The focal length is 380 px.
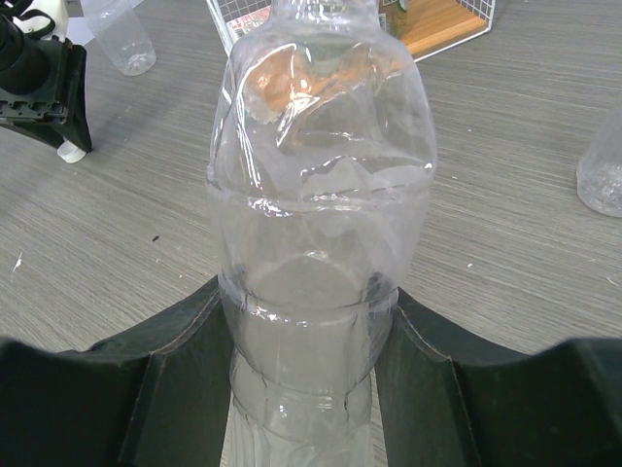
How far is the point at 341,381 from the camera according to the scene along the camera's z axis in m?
0.118

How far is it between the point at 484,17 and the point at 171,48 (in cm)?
45.0

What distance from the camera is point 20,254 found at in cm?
40.3

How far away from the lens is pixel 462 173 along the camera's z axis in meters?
0.344

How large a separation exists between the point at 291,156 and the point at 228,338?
62 mm

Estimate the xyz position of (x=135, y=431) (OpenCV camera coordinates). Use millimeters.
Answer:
(-29, 33, 63)

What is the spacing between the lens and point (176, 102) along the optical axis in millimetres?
503

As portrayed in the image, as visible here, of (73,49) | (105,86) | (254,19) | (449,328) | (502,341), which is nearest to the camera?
(449,328)

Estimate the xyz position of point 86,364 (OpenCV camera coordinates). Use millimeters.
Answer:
(-28, 16, 47)

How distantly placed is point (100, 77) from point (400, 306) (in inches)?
25.69

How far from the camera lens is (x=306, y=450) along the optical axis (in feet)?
0.422

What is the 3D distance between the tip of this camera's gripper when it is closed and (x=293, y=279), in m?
0.044

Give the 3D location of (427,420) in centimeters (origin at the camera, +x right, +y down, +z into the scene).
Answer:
(2.2, 3.7, 7.4)

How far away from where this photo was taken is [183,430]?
0.269ft

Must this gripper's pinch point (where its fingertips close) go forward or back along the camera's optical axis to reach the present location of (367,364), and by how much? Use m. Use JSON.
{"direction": "back", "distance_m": 0.028}

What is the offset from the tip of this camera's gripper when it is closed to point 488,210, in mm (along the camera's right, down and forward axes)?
(151, -37, 169)

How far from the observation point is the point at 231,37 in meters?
0.489

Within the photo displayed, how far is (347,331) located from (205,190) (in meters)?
0.322

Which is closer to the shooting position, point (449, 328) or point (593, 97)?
point (449, 328)

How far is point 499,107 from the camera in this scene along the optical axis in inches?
14.99

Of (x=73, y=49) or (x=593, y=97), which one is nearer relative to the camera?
(x=593, y=97)

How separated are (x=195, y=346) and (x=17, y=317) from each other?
0.373 meters

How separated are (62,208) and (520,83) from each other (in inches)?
20.49

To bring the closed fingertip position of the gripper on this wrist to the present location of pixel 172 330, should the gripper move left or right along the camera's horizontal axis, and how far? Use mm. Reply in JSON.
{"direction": "left", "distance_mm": 29}

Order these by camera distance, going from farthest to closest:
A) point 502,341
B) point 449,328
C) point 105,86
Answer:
point 105,86 → point 502,341 → point 449,328

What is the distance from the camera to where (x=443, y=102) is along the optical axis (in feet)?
1.314
